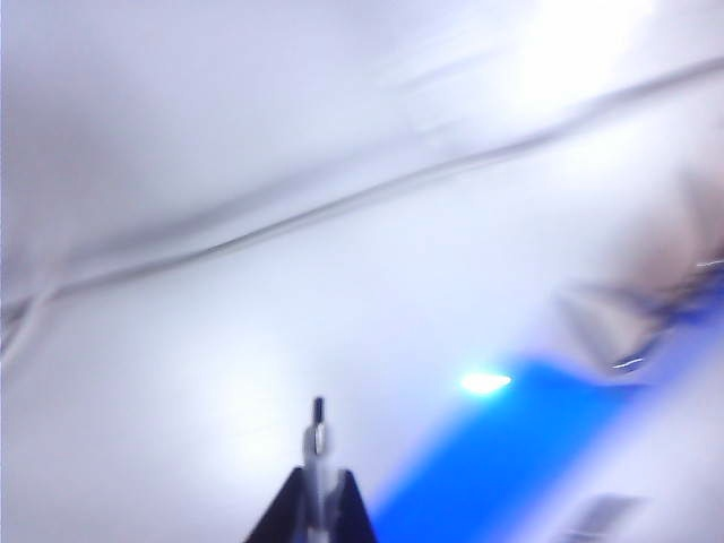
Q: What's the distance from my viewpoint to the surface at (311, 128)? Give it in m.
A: 0.16
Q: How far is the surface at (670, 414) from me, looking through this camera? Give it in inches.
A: 13
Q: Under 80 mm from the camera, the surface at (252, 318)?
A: Nope
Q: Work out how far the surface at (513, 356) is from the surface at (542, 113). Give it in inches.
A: 5
